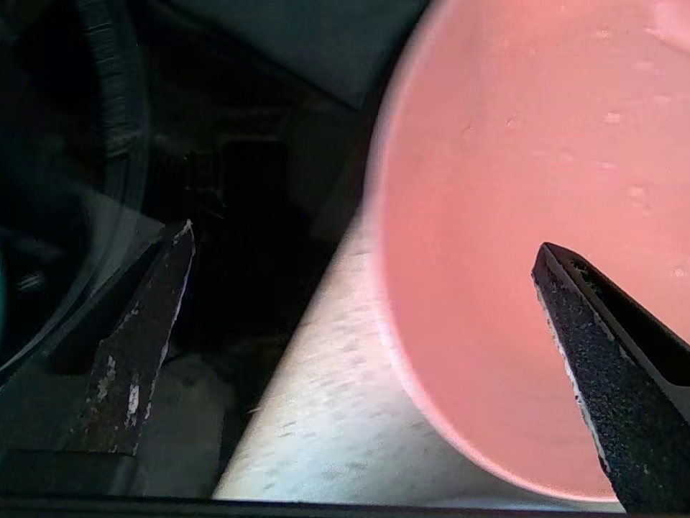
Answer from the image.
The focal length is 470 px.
the point at 54,291 depth from viewpoint: 128 millimeters
range to the point at 283,117: 138 millimeters
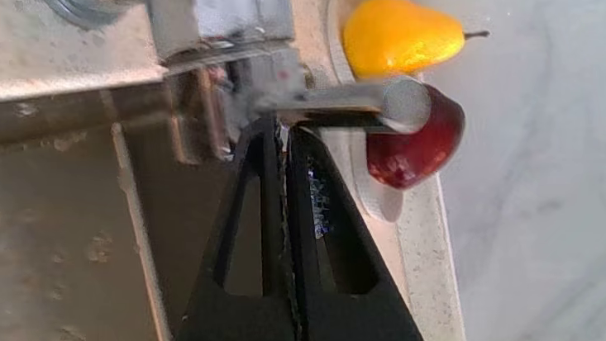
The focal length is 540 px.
the point at 10,59 depth from viewpoint: 149 millimeters
range to the point at 493,24: 484 millimeters
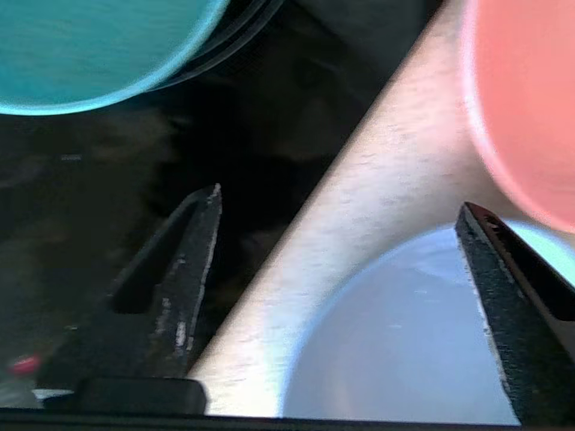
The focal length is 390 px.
the point at 365,48 depth from viewpoint: 170 millimeters
range to the point at 2,362: 169 millimeters
